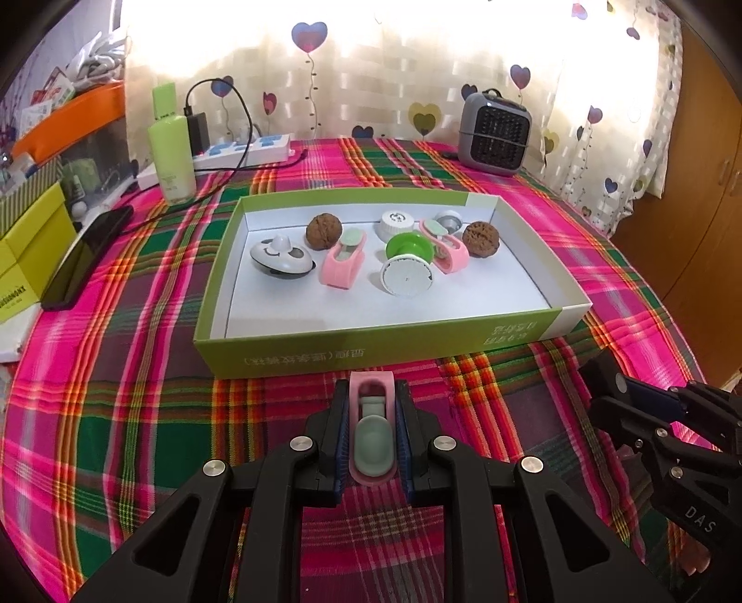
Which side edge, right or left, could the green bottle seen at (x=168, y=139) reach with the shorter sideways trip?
Left.
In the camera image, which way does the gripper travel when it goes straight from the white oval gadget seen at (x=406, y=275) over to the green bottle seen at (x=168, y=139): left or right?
Left.
